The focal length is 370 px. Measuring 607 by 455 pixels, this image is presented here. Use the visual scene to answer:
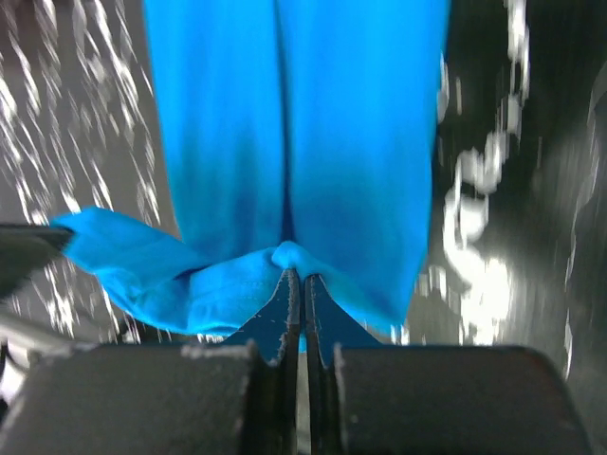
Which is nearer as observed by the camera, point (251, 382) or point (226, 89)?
point (251, 382)

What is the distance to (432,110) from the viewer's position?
20.6 cm

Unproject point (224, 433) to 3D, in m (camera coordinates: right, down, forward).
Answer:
(-0.007, 0.016, 0.030)

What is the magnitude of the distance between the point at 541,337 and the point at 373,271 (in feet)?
0.339

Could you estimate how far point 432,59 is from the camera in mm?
198

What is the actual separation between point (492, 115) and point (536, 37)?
0.127ft

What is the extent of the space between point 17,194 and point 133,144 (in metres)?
0.230

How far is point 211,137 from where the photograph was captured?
0.266 meters

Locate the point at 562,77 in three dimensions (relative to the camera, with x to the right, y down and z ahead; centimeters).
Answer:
(12.3, -7.4, 17.6)

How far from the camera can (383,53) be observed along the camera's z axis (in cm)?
20.6

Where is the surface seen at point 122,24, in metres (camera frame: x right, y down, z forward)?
(-0.147, -0.166, 0.293)

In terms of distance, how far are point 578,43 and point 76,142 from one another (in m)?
0.401

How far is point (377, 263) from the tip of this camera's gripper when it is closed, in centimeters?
9.8

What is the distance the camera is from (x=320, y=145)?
0.234 m

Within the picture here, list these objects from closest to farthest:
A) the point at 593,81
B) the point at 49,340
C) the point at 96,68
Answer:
the point at 593,81 → the point at 96,68 → the point at 49,340

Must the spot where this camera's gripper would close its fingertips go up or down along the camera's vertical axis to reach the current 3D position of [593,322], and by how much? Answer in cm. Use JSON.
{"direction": "down", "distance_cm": 3.0}

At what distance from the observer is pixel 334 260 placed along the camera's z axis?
24.5 cm

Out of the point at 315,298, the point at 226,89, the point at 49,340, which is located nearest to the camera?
the point at 315,298

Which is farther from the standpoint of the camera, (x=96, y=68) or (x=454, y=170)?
(x=96, y=68)

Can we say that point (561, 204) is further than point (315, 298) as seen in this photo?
Yes

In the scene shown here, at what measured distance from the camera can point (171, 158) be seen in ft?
0.947

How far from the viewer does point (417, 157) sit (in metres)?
0.215

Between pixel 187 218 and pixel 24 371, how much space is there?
1.597 ft

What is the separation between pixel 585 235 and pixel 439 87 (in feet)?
0.356

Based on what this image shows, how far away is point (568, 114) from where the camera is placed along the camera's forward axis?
0.179 metres

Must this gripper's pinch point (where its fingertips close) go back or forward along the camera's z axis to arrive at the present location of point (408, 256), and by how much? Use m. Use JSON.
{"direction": "forward", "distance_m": 0.081}

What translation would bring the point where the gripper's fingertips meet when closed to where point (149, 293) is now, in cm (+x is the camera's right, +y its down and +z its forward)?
(-8.3, 1.4, 5.0)
